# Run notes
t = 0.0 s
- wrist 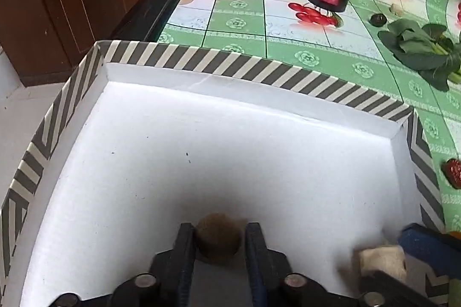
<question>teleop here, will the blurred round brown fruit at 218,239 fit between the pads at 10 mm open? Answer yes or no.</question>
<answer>No</answer>
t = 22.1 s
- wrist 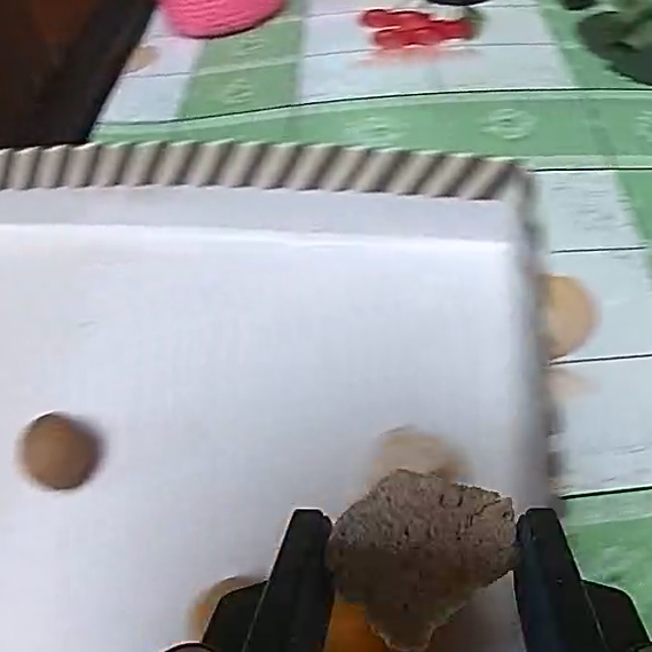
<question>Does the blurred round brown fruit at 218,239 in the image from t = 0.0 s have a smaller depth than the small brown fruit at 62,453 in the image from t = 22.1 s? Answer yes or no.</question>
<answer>Yes</answer>
